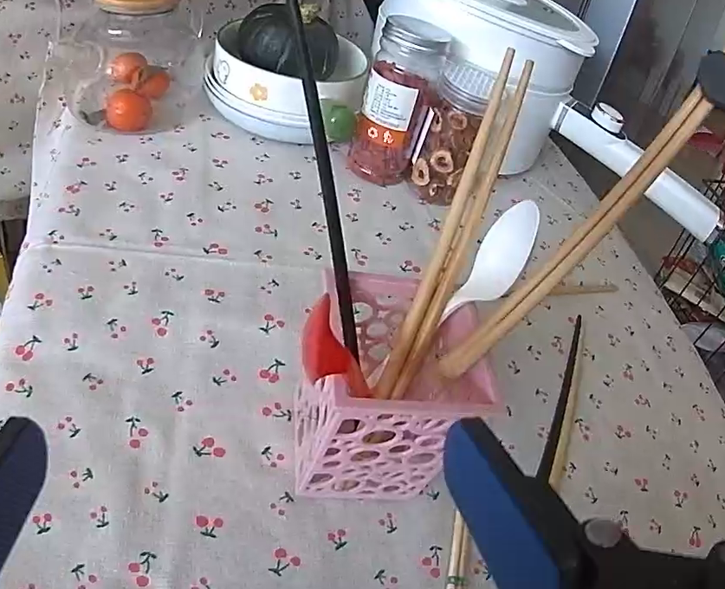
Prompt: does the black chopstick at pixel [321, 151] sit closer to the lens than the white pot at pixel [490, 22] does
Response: Yes

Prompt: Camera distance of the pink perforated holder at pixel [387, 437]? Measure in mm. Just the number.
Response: 230

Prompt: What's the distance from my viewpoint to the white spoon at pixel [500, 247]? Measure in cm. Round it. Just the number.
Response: 24

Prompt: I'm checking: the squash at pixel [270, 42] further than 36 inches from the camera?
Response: No

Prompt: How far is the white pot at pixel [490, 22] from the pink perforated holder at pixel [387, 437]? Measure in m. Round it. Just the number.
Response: 0.36

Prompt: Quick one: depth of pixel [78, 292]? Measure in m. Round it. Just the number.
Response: 0.30

